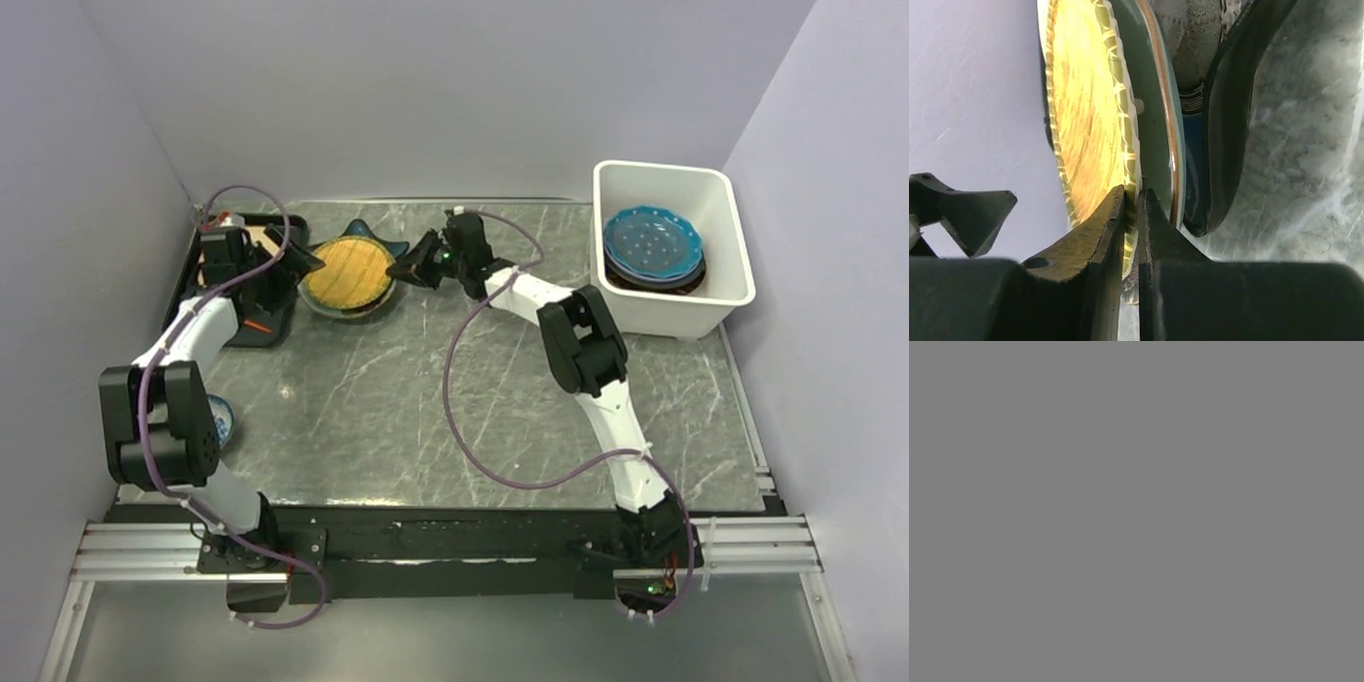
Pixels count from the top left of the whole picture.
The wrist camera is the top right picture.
Q1. I'm wondering how far the teal plate at x=1157, y=115 is from the woven plate at x=1088, y=88. Report lengths in meters.
A1. about 0.097m

Q2. Report the depth value at the teal plate at x=1157, y=115. Report lengths in meters.
A2. about 0.127m

Q3. For this image, is the spot at pixel x=1309, y=36 less than 0.07m away from the camera?
A3. no

Q4. In this picture, how far from the camera is the woven plate at x=1088, y=88? Report lengths in meters.
A4. about 0.212m

Q5. Between the spot at pixel x=912, y=58 and the spot at pixel x=1168, y=98, what's closest to the camera?
A5. the spot at pixel x=1168, y=98

Q6. Camera distance of the spot at pixel x=1296, y=243? Report lengths in meters.
A6. about 0.169m

Q7. does the spot at pixel x=1357, y=150 exceed 0.3m in distance from the camera
A7. no

